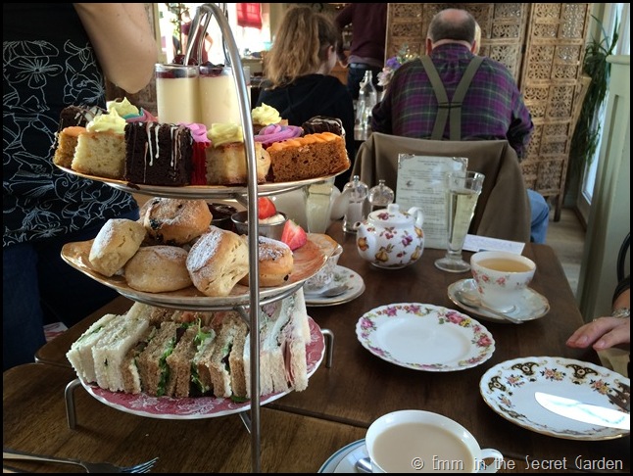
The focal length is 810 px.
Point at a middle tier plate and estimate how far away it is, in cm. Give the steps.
Pixel: (191, 294)
Edges: (62, 257), (316, 272)
Apparent size = √((316 - 62)² + (272 - 257)²) = 254 px
True size ≈ 25.2 cm
Depth = focal length × true size / apparent size = 810 × 25.2 / 254 = 80.4 cm
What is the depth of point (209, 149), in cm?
72.4
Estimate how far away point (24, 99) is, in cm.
107.4
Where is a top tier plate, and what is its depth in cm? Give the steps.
Pixel: (198, 189)
Edges: (57, 166), (341, 171)
Apparent size = √((341 - 57)² + (171 - 166)²) = 284 px
True size ≈ 25.2 cm
Depth = focal length × true size / apparent size = 810 × 25.2 / 284 = 71.9 cm
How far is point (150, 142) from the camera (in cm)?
71.9
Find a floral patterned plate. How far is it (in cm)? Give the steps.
Pixel: (424, 337)
Edges: (356, 327), (494, 348)
Apparent size = √((494 - 356)² + (348 - 327)²) = 140 px
True size ≈ 17.2 cm
Depth = focal length × true size / apparent size = 810 × 17.2 / 140 = 99.5 cm
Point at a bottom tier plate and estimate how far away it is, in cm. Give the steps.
Pixel: (199, 402)
Edges: (101, 402), (322, 358)
Apparent size = √((322 - 101)² + (402 - 358)²) = 225 px
True size ≈ 22.2 cm
Depth = focal length × true size / apparent size = 810 × 22.2 / 225 = 79.9 cm
